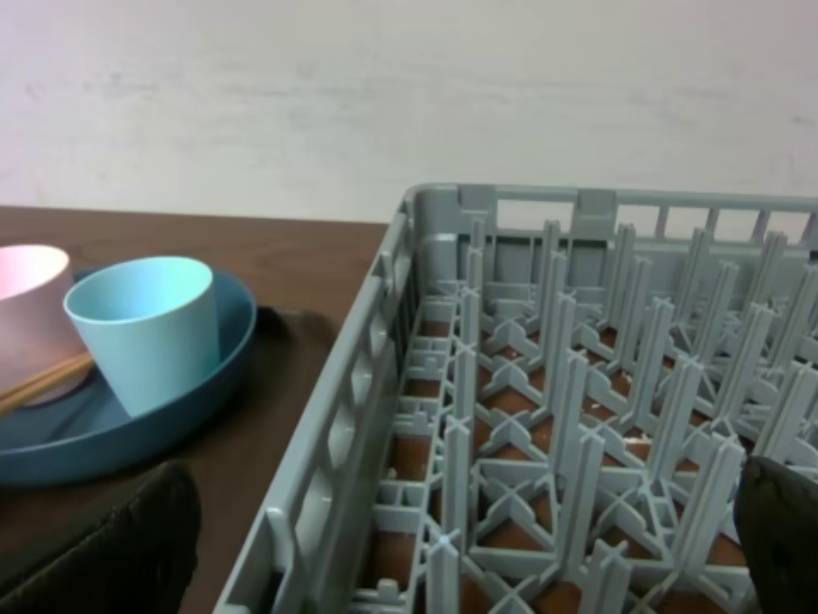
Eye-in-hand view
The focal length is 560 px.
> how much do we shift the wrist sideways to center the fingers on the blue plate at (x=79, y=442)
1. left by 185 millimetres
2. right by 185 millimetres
1.
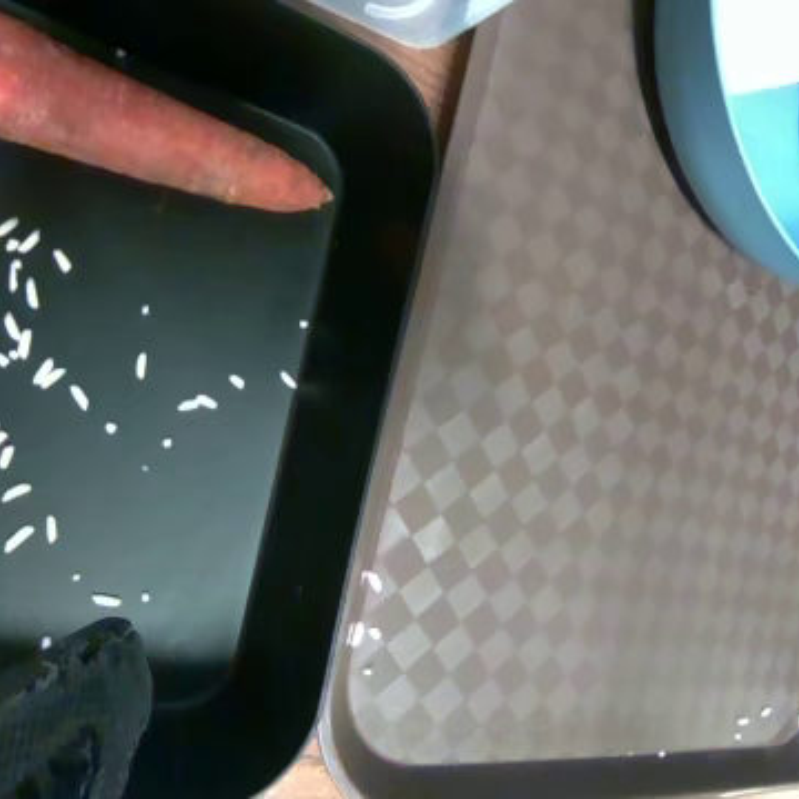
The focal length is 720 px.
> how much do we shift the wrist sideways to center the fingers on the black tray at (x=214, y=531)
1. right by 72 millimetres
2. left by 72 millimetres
2.
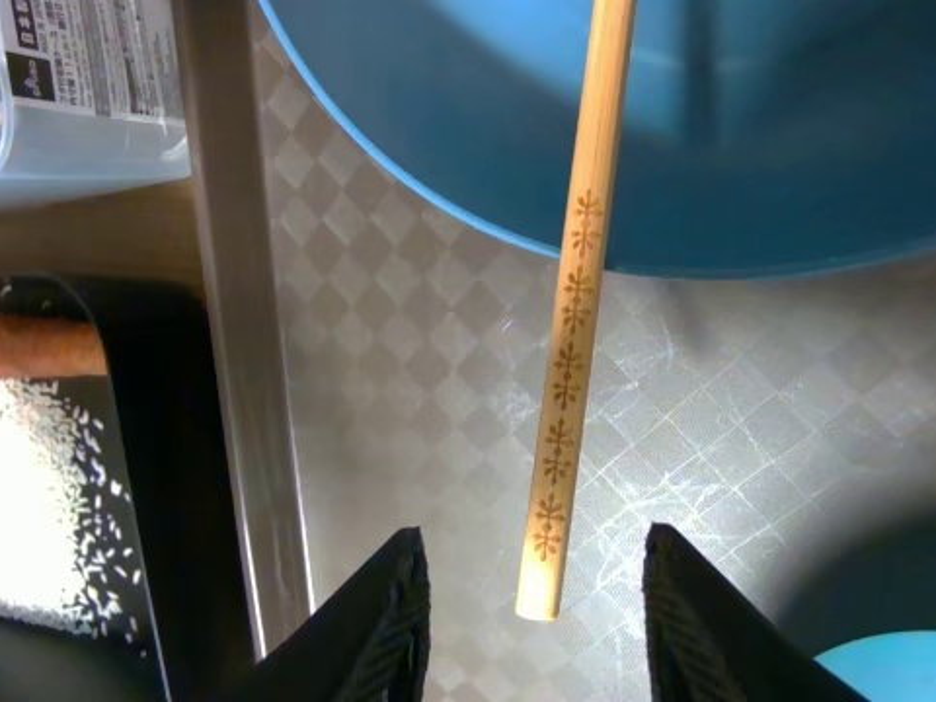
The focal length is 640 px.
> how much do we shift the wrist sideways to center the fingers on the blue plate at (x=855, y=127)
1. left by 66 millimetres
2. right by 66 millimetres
2.
